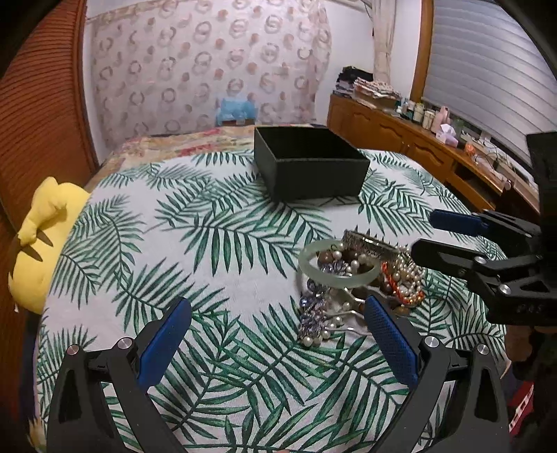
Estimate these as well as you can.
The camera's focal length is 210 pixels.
Operator: What's the distance to the surface at (102,214) from the camera position?
Robot: The surface at (102,214) sits about 220 mm away.
Operator: What's the distance to the surface at (381,323) from the camera position?
Robot: The surface at (381,323) sits about 89 mm away.
Operator: What's the distance to the surface at (191,66) from the camera position?
Robot: The surface at (191,66) sits about 1334 mm away.
Operator: What's the distance to the surface at (249,377) from the camera position?
Robot: The surface at (249,377) sits about 122 mm away.
